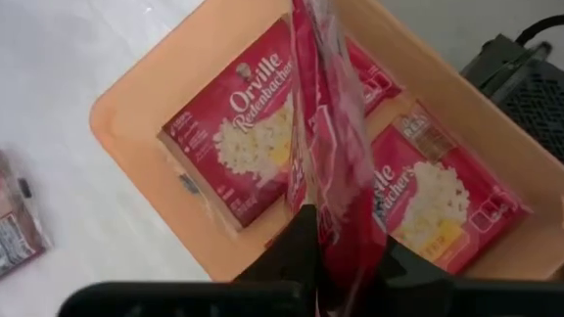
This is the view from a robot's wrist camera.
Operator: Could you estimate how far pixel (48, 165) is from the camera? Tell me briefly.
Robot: Depth: 11.0 in.
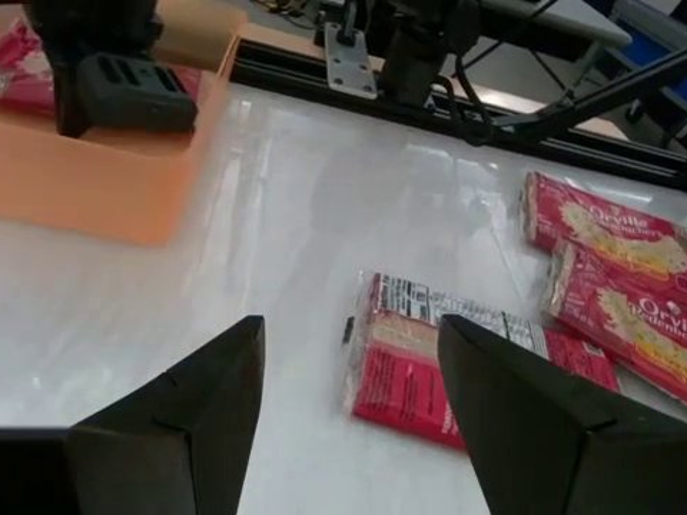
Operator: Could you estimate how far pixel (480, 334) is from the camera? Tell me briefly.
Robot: Depth: 3.7 in.
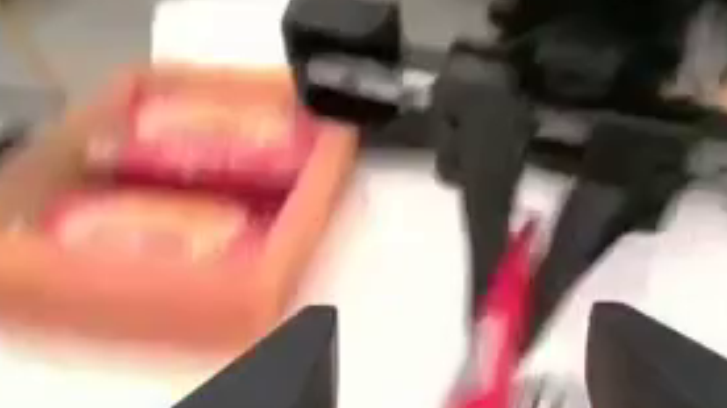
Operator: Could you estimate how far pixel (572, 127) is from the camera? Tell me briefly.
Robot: Depth: 10.5 in.
